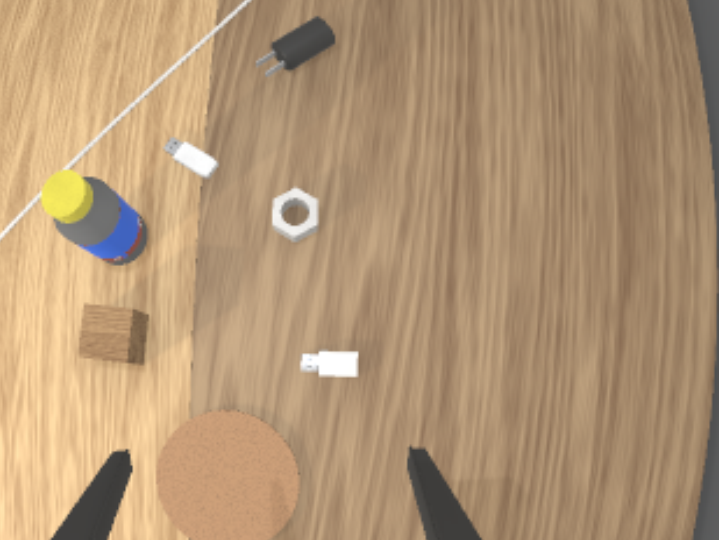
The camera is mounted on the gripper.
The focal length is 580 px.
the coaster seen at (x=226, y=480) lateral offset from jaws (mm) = left: 40
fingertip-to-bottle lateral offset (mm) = left: 115
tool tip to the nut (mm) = 265
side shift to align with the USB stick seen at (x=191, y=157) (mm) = left: 68
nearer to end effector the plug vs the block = block
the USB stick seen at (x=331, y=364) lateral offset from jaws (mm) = right: 35
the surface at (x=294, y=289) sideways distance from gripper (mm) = right: 9
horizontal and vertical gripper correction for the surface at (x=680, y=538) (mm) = right: 324 and down: 209
